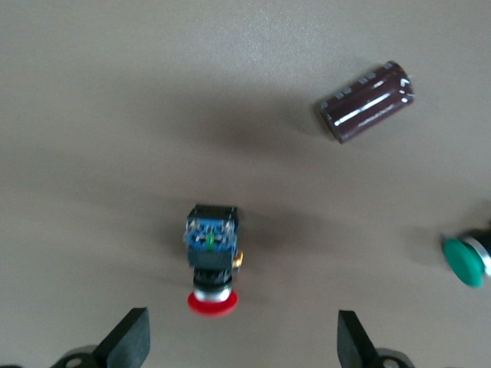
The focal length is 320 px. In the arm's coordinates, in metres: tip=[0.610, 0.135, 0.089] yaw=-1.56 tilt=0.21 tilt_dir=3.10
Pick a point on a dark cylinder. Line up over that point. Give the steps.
Dark cylinder: at (366, 103)
Spot straight below the gripper: (253, 237)
Offset right in the picture: about 0.071 m
Offset up in the picture: about 0.102 m
Picture right, in the arm's axes = (cos(yaw), sin(yaw)) = (cos(-1.56), sin(-1.56)) = (0.011, -1.000)
Picture up, in the arm's axes = (-sin(yaw), cos(yaw)) = (1.000, 0.011)
Move = offset right * picture right + offset up * picture up = 0.071 * (0.011, -1.000) + 0.102 * (1.000, 0.011) = (0.103, -0.070) m
Goal = tip + move = (0.610, 0.135) + (0.103, -0.070) = (0.713, 0.065) m
Distance to move = sqrt(0.103^2 + (-0.070)^2) = 0.125 m
Lined up already (within 0.02 m)? 0.125 >= 0.02, so no
